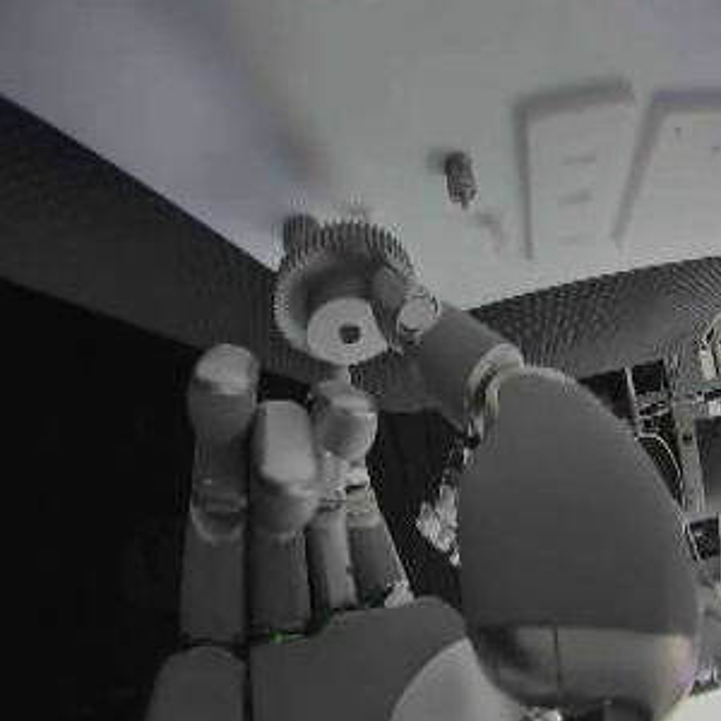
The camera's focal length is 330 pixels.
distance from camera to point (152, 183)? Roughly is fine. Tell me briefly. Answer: Estimated at 14 cm.
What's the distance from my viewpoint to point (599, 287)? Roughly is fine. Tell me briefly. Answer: Roughly 25 cm from the viewpoint.
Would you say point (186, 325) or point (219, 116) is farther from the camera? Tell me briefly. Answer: Point (186, 325) is deeper.
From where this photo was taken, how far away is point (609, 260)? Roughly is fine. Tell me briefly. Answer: I'd estimate 20 cm.
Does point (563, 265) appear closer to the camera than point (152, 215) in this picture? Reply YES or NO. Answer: NO
